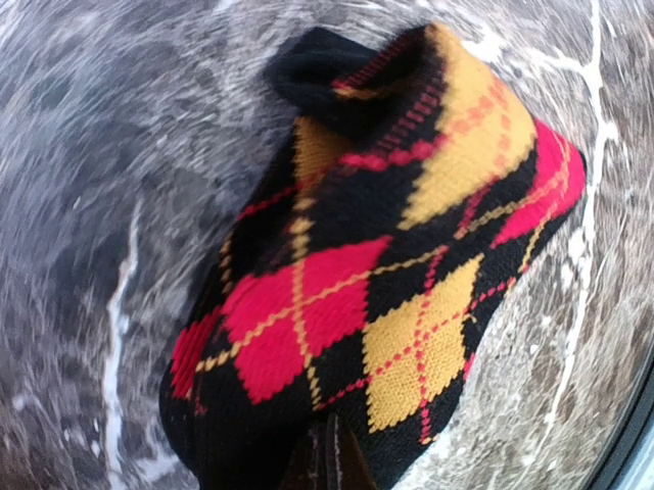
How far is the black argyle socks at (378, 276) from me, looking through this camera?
8.3 cm
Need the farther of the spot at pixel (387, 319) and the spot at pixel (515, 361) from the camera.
the spot at pixel (515, 361)
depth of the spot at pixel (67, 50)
8.6 cm
